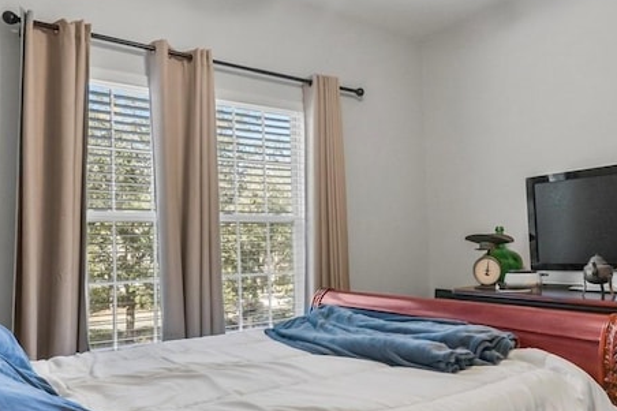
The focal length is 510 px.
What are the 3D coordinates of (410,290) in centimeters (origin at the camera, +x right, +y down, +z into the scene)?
(79, 66, 389)

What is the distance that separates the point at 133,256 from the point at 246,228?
2.29ft

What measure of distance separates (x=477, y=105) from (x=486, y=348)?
8.12 ft

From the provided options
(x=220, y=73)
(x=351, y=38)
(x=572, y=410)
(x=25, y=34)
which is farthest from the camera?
(x=351, y=38)

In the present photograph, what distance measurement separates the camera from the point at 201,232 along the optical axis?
9.50 ft

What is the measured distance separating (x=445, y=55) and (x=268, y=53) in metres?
1.41

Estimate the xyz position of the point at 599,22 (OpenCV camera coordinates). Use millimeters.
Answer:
(1704, -1070, 2885)

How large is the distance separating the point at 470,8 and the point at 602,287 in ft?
7.32

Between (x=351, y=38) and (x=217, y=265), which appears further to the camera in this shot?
(x=351, y=38)

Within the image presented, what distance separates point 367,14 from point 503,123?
49.3 inches

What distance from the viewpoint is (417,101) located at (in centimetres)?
410

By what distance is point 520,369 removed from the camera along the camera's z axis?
1.43m

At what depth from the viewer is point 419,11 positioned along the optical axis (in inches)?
144

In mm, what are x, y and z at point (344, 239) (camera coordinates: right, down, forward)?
(250, 233, 3444)

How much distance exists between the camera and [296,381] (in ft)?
4.78

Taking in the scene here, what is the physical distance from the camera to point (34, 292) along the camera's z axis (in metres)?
2.46

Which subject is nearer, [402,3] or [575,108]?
[575,108]

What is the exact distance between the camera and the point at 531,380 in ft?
4.39

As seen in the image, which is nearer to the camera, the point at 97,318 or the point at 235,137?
the point at 97,318

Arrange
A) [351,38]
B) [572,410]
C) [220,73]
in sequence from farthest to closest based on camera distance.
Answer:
[351,38] > [220,73] > [572,410]

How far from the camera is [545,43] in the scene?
10.4 feet

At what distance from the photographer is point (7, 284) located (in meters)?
2.56

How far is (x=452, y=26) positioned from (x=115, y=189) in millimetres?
2668
